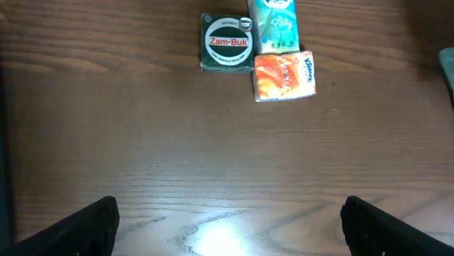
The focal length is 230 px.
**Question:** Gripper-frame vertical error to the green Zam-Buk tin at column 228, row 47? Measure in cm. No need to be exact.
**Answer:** up by 4

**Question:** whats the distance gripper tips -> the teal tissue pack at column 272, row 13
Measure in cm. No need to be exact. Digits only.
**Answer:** 25

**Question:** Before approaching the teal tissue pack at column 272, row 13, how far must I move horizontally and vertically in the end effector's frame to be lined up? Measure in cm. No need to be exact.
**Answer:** right by 5 / up by 8

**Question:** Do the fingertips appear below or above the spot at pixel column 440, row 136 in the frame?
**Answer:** below

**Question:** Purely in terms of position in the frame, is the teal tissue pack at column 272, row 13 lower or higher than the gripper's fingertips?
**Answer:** higher

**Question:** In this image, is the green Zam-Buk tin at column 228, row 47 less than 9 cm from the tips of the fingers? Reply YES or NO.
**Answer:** NO

